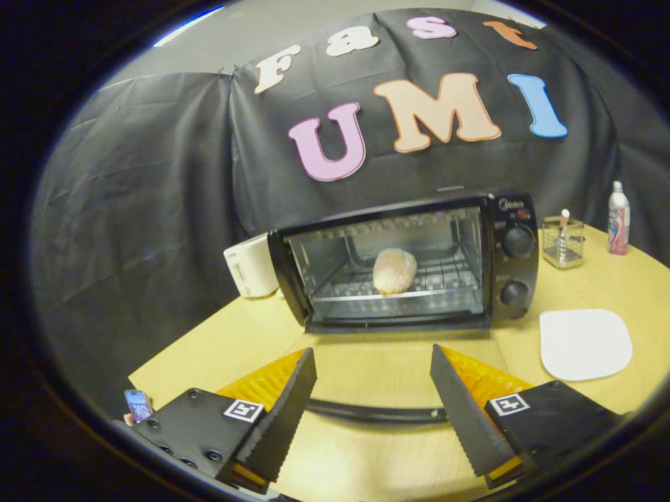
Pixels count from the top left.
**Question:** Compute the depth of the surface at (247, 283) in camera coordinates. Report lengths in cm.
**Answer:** 60.3

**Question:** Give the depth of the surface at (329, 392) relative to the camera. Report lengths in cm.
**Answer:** 24.0

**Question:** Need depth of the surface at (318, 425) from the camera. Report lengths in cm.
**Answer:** 18.8

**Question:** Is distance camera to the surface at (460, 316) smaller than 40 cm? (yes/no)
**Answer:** Yes.

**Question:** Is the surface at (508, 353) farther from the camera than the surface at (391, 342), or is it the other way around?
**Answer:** surface at (391, 342)

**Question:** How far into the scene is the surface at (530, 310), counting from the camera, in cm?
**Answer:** 24.7

